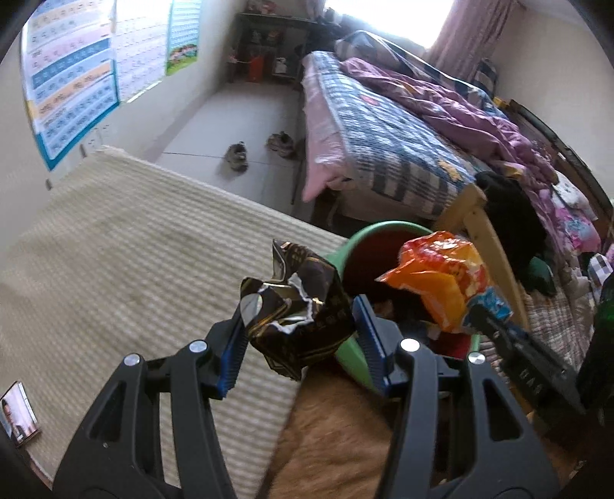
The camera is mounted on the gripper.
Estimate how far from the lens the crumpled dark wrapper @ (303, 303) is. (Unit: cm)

9.6 centimeters

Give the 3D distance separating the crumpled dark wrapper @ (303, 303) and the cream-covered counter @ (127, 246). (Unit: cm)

27.3 centimeters

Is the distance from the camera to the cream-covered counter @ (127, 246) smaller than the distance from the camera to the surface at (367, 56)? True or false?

true

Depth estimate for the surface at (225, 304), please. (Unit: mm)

238 millimeters

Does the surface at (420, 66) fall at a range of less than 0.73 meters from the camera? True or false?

false

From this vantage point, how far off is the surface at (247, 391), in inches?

7.5 inches

